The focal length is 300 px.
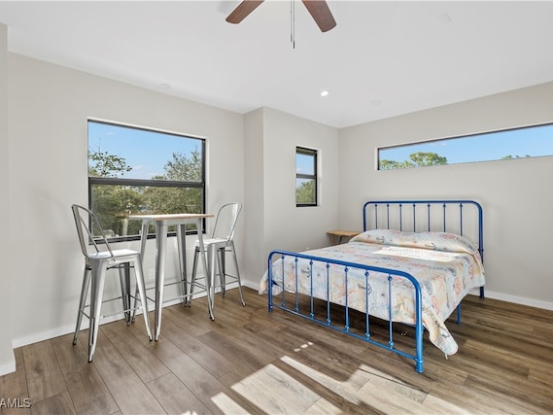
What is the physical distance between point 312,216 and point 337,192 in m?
0.75

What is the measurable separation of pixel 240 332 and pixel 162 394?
0.92 m

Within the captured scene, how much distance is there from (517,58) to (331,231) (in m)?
2.99

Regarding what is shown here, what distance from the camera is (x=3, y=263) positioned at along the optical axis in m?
2.13

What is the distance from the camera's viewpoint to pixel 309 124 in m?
4.58

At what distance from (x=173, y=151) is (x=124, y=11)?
1715 millimetres

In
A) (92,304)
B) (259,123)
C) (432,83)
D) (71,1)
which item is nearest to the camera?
(71,1)

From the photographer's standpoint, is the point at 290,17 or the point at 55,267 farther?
the point at 55,267

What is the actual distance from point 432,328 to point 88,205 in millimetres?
3081

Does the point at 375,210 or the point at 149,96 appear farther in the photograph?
the point at 375,210

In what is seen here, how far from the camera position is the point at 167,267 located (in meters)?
3.47

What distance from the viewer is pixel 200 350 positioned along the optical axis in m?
2.41

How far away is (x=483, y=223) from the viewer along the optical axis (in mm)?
3641

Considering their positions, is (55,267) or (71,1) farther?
(55,267)

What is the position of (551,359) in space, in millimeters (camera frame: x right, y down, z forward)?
(2008, 1106, 2227)

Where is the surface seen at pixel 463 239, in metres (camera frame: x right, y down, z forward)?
(2.15, 0.37, 3.51)

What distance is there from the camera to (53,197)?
8.69 feet

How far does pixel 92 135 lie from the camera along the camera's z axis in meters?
2.96

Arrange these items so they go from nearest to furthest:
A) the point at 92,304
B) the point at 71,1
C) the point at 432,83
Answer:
1. the point at 71,1
2. the point at 92,304
3. the point at 432,83

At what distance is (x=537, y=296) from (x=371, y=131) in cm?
287

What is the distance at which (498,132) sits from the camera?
11.7 ft

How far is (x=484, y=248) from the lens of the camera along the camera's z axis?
3.64 metres

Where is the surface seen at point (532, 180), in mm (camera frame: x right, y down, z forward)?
(2790, -298, 3328)
